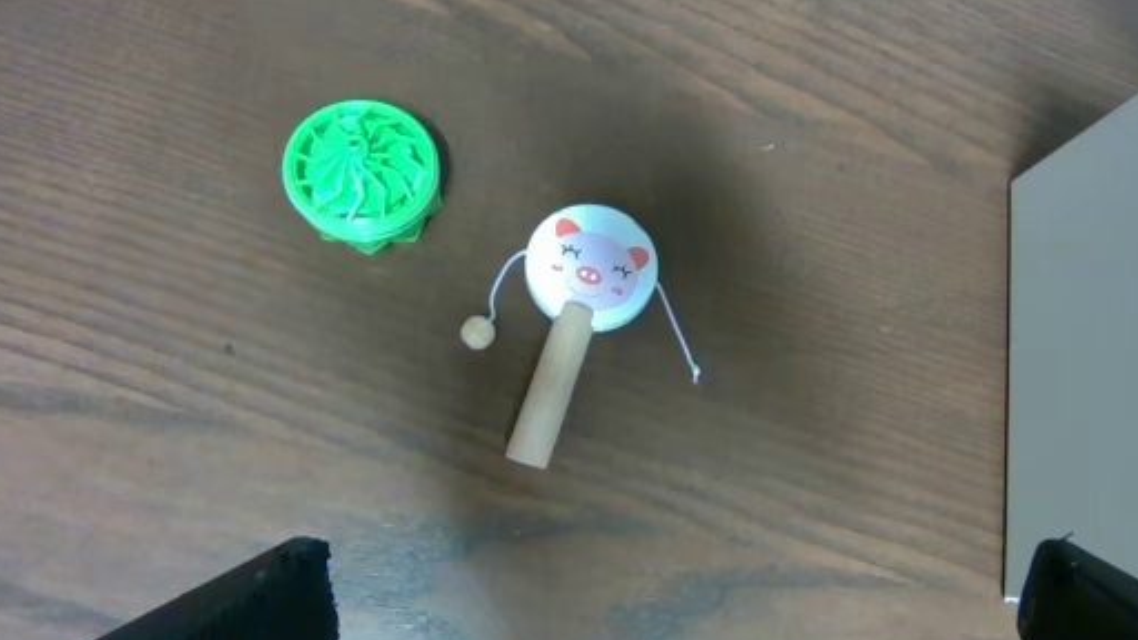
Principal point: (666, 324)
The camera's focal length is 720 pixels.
Operator: Where is the green round toy located with respect to the camera? Answer as x, y, z in cm, with axes x forward, y right, z up.
Robot: (24.7, -10.6, 5.7)
Operator: What is the 3D position of the pig-faced rattle drum relative to the camera, given as x, y, z in cm with axes x forward, y right, z up?
Robot: (27.2, -2.9, 2.5)
